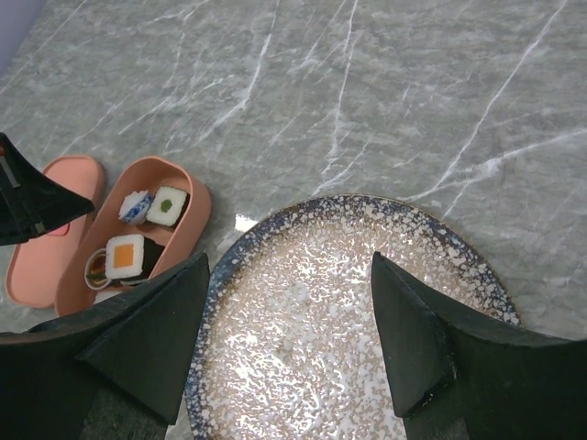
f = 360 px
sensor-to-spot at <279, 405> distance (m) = 0.294
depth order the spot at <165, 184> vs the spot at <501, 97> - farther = spot at <165, 184>
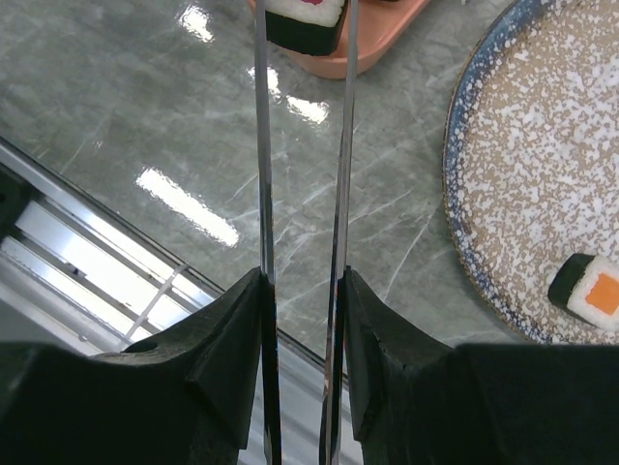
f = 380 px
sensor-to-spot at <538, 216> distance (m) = 0.256
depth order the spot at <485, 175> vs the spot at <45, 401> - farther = spot at <485, 175>
